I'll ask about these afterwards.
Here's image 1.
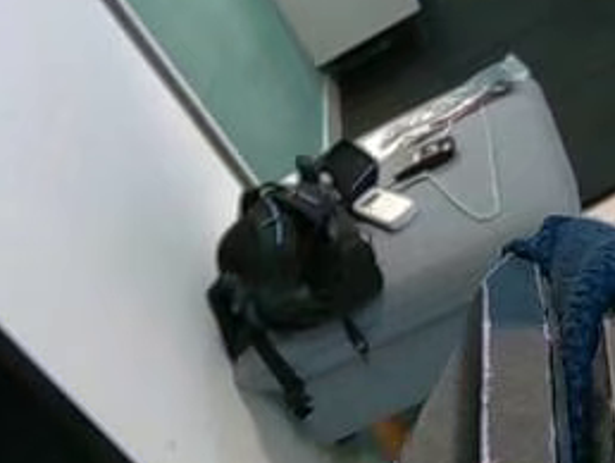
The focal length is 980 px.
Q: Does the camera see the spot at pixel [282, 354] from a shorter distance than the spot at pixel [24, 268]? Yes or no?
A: No
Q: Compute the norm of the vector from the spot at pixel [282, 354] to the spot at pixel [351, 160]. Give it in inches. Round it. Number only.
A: 13
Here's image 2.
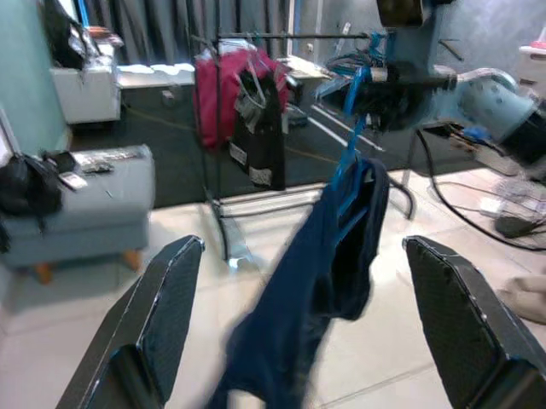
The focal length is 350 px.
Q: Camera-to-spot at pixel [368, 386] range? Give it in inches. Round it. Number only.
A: 40
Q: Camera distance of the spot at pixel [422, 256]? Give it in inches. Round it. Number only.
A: 4
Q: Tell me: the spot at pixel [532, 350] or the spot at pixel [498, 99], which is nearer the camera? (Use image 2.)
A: spot at pixel [532, 350]
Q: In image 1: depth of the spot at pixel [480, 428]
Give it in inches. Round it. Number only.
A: 3
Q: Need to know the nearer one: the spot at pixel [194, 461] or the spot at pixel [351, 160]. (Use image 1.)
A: spot at pixel [194, 461]
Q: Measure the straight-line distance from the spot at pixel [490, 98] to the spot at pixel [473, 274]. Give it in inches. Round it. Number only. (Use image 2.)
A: 14
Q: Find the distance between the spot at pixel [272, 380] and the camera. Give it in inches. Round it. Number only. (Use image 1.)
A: 53
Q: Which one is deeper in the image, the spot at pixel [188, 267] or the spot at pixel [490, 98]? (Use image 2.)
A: spot at pixel [490, 98]
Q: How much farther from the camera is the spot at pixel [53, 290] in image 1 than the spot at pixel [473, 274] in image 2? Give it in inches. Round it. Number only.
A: 40
